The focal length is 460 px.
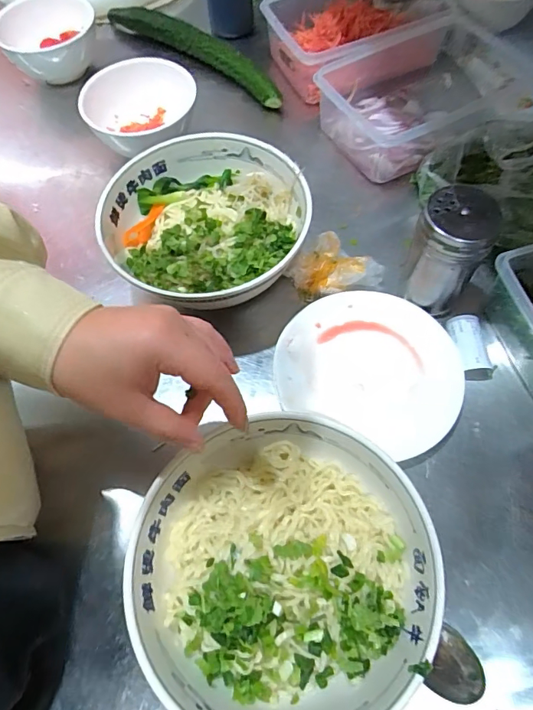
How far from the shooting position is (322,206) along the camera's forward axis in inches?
22.18

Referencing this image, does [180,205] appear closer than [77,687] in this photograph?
No

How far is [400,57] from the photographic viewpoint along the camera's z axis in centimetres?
58.9

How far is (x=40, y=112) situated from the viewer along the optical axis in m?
0.72

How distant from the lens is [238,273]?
1.450ft

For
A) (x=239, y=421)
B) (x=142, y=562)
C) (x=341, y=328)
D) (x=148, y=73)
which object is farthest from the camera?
(x=148, y=73)

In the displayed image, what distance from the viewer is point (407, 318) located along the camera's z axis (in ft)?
1.51

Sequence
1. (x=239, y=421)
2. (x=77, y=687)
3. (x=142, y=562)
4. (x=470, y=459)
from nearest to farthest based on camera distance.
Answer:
(x=239, y=421) → (x=142, y=562) → (x=77, y=687) → (x=470, y=459)

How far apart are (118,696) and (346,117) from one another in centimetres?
63.4

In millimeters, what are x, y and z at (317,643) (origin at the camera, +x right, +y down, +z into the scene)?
(33, 190, 303)

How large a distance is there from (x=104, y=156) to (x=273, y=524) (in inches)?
26.88

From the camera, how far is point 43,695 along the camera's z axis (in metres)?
0.34

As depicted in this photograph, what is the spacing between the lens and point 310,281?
1.563 ft

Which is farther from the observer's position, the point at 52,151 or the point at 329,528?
the point at 52,151

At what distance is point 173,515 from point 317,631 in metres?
0.13

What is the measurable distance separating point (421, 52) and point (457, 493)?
0.54 m

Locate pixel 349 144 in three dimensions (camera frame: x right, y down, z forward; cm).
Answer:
(10.2, -25.9, 56.8)

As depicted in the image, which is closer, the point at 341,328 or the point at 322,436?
the point at 322,436

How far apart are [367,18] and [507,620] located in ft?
2.39

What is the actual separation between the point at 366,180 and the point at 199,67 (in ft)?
1.07

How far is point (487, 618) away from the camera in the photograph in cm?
35.7

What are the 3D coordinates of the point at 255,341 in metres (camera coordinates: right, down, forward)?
(-0.012, -0.015, 0.502)

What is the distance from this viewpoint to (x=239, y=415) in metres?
0.28
